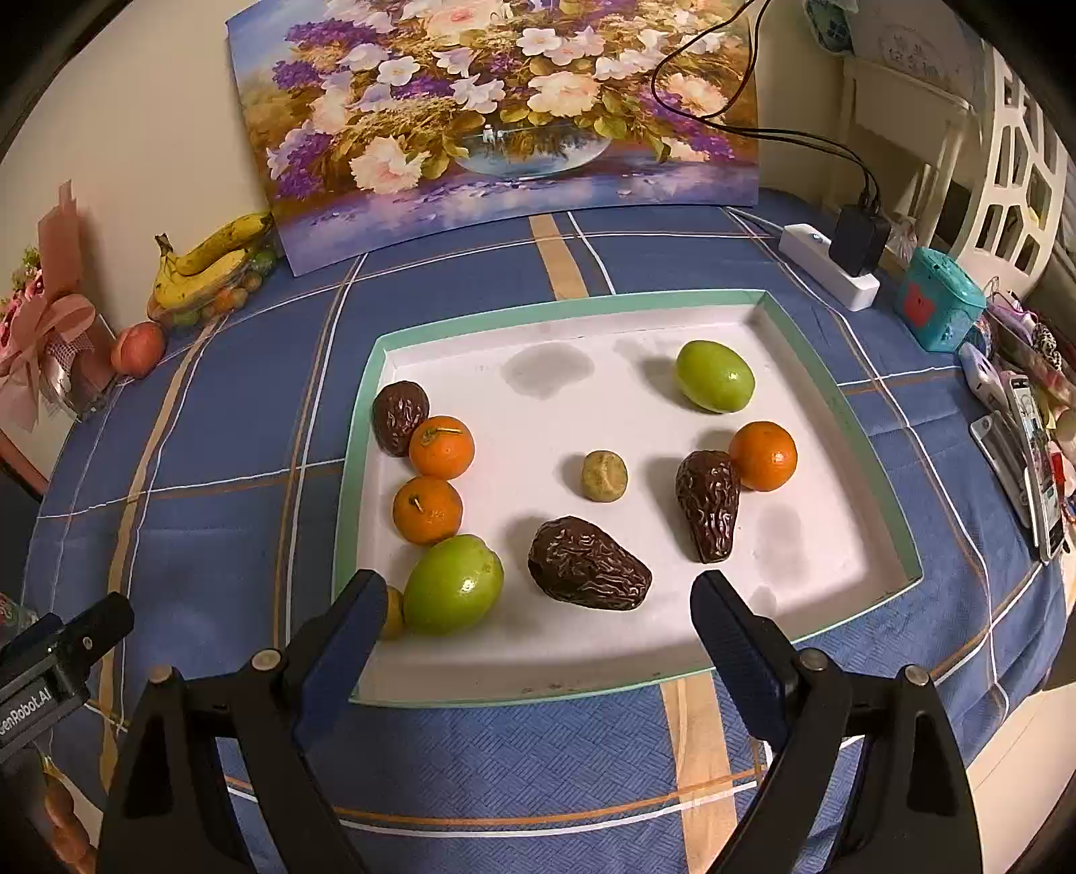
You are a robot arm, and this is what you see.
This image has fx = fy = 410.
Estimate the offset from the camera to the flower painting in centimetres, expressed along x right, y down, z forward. -14.8, -35.7, 30.1
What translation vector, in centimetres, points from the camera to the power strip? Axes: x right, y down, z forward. 27.2, -22.0, 30.9
